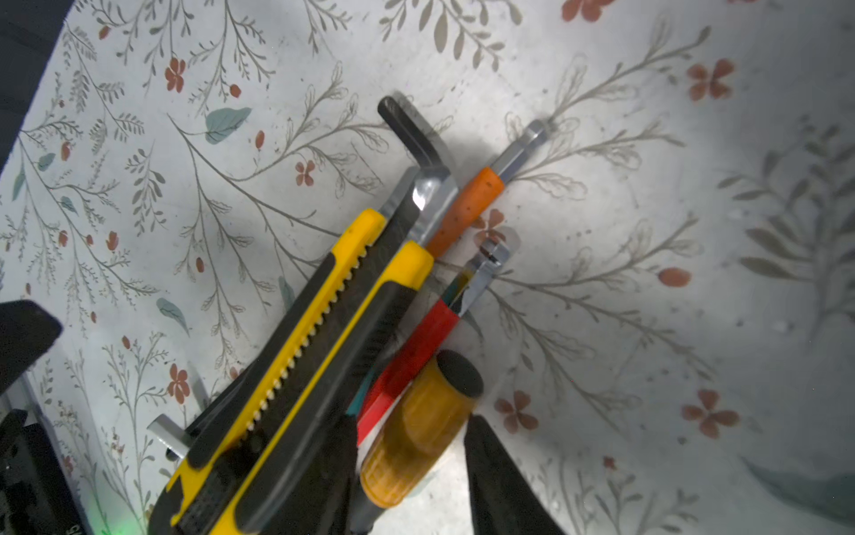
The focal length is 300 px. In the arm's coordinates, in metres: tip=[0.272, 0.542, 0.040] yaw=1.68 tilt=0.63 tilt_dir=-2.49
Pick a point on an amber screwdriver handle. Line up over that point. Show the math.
Amber screwdriver handle: at (416, 440)
Where the gripper would land: (411, 428)
Error right in the picture ≈ 0.002 m
Error up in the picture ≈ -0.003 m
Picture right, in the arm's axes = (cos(yaw), sin(yaw)) = (cos(1.68), sin(1.68)) = (-0.109, 0.994)
Picture up, in the arm's axes = (-sin(yaw), cos(yaw)) = (-0.994, -0.109)
Move = error right * picture right + error up * picture up = 0.002 * (-0.109, 0.994) + (-0.003) * (-0.994, -0.109) = (0.003, 0.002) m
Target = tip + move = (0.272, 0.542) + (0.003, 0.002) = (0.275, 0.544) m
Distance to move = sqrt(0.003^2 + 0.002^2) = 0.004 m
Lined up before moving (within 0.02 m)? 0.004 < 0.02, so yes
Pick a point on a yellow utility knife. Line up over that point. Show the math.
Yellow utility knife: at (323, 334)
Where the gripper would land: (411, 428)
Error right in the picture ≈ -0.024 m
Error up in the picture ≈ 0.029 m
Picture right, in the arm's axes = (cos(yaw), sin(yaw)) = (cos(1.68), sin(1.68)) = (-0.109, 0.994)
Picture up, in the arm's axes = (-sin(yaw), cos(yaw)) = (-0.994, -0.109)
Move = error right * picture right + error up * picture up = -0.024 * (-0.109, 0.994) + 0.029 * (-0.994, -0.109) = (-0.026, -0.027) m
Target = tip + move = (0.272, 0.542) + (-0.026, -0.027) = (0.246, 0.515) m
Distance to move = sqrt((-0.026)^2 + (-0.027)^2) = 0.037 m
Lined up before moving (within 0.02 m)? 0.037 >= 0.02, so no
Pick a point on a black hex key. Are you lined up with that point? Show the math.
Black hex key: at (407, 134)
Where the gripper would land: (411, 428)
Error right in the picture ≈ -0.005 m
Error up in the picture ≈ 0.097 m
Picture right, in the arm's axes = (cos(yaw), sin(yaw)) = (cos(1.68), sin(1.68)) = (-0.109, 0.994)
Picture up, in the arm's axes = (-sin(yaw), cos(yaw)) = (-0.994, -0.109)
Move = error right * picture right + error up * picture up = -0.005 * (-0.109, 0.994) + 0.097 * (-0.994, -0.109) = (-0.096, -0.016) m
Target = tip + move = (0.272, 0.542) + (-0.096, -0.016) = (0.176, 0.526) m
Distance to move = sqrt((-0.096)^2 + (-0.016)^2) = 0.097 m
Lined up (within 0.02 m)? 0.097 >= 0.02, so no
